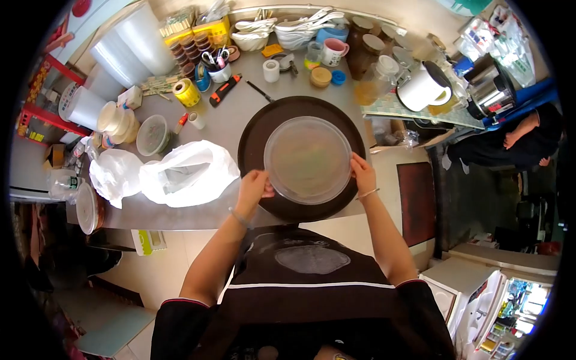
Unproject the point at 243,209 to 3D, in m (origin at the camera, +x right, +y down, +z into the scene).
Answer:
(-0.095, 0.057, 0.370)

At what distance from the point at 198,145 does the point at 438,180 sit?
180.9cm

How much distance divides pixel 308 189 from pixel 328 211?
10.2 centimetres

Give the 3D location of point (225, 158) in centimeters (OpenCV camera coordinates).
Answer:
(-15.3, -5.6, 41.5)

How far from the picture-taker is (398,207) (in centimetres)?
133.5

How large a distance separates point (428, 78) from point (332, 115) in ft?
1.411

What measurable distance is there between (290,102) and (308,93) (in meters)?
0.139

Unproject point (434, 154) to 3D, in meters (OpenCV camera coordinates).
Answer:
(1.283, -0.245, 1.251)

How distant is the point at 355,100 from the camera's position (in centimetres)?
59.5

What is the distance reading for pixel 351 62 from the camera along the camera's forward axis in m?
0.615

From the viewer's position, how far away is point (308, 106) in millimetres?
550

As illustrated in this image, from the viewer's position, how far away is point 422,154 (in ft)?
4.506

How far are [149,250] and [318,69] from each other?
143.3 centimetres

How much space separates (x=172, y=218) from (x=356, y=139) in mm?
673

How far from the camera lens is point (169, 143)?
554 mm

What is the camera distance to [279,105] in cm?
54.4

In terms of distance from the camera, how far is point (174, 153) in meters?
0.421

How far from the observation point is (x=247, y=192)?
39.6 centimetres
